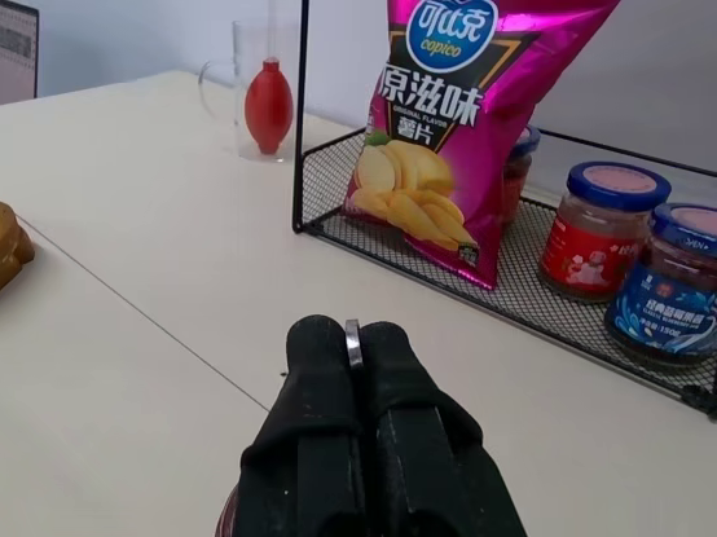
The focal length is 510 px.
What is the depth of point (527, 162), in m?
0.382
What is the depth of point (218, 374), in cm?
28.3
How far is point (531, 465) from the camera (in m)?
0.244
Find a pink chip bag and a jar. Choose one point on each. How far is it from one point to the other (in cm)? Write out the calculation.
Pink chip bag: at (471, 67), depth: about 28.8 cm
Jar: at (601, 225), depth: about 31.4 cm
Offset in the image plane: about 12.4 cm
Depth offset = 31.4 - 28.8 = 2.6 cm
Distance = sqrt(offset in the image plane^2 + depth offset^2) = sqrt(12.4^2 + 2.6^2) = 12.7 cm
